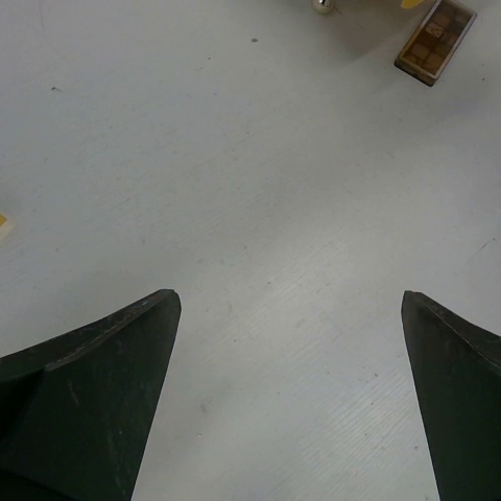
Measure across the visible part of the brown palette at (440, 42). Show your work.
Real size ~ 5.1 cm
Endpoints: (417, 28), (455, 51)
Size in pixels = sqrt((455 - 417)**2 + (51 - 28)**2) = 44 px
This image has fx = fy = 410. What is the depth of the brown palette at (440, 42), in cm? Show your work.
Depth = focal length * real size / size in pixels = 410 * 5.1 / 44 = 47.5 cm
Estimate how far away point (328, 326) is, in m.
0.36
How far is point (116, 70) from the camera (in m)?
0.41
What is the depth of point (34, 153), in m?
0.37
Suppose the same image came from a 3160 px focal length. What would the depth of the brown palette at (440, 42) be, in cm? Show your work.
Depth = focal length * real size / size in pixels = 3160 * 5.1 / 44 = 366.3 cm
